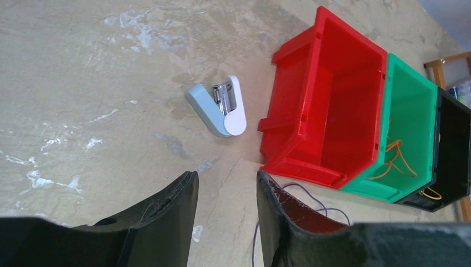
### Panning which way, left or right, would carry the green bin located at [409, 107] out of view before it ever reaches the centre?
left

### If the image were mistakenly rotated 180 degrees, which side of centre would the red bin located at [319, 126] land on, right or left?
left

